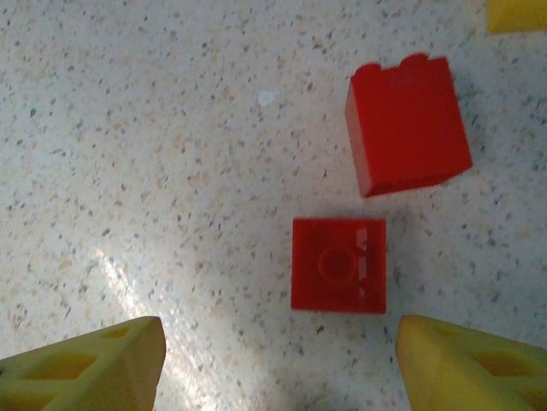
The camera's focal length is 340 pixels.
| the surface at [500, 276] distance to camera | 12.8 cm |
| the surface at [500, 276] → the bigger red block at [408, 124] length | 7.2 cm |
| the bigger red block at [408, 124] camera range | 10.8 cm |
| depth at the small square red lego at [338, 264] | 11.6 cm |
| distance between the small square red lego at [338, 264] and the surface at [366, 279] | 1.1 cm |
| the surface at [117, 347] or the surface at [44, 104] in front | the surface at [117, 347] |
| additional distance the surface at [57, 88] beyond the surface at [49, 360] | 9.5 cm |
